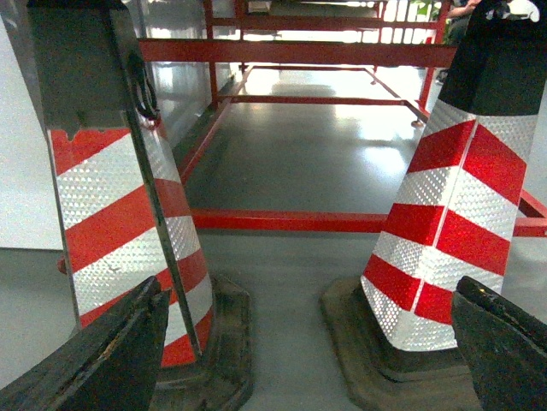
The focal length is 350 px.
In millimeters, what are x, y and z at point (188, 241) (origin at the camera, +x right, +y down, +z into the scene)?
(-150, 46, 572)

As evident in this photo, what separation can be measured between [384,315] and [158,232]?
0.434 m

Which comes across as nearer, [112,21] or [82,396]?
[82,396]

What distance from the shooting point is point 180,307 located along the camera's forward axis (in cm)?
53.3

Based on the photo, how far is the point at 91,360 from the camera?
0.074 meters

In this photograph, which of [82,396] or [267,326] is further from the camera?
[267,326]

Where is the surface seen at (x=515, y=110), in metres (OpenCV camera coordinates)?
(0.318, -0.139, 0.464)

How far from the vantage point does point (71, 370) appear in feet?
0.228

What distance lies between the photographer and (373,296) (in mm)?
692

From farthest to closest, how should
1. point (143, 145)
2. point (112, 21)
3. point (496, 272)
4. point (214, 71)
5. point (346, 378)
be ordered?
point (214, 71) > point (346, 378) > point (496, 272) > point (143, 145) > point (112, 21)

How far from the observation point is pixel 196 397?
57.7 centimetres

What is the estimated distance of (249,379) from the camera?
62.1cm

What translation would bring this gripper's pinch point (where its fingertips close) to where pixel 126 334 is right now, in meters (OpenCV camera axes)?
(-0.042, 0.004, -0.025)

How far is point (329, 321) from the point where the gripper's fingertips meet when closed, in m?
0.712

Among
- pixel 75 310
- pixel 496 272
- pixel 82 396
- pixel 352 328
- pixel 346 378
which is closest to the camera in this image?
pixel 82 396

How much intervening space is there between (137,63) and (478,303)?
1.520ft

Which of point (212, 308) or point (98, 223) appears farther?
point (212, 308)

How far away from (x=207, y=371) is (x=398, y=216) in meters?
0.433

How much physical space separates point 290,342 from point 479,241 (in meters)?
0.422

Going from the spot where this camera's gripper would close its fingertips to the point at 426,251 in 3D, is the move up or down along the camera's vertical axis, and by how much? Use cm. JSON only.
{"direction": "down", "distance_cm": 3.6}

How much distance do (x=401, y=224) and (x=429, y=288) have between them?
0.385 ft

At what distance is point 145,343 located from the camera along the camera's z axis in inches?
3.23

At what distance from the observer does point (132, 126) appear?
42.3 cm

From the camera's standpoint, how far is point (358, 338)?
0.721 metres

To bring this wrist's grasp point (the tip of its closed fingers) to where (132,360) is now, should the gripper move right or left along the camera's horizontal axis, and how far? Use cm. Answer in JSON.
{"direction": "left", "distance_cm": 4.1}

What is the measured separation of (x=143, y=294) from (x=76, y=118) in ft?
1.317

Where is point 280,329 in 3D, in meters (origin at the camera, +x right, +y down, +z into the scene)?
(0.003, 0.256, 0.772)
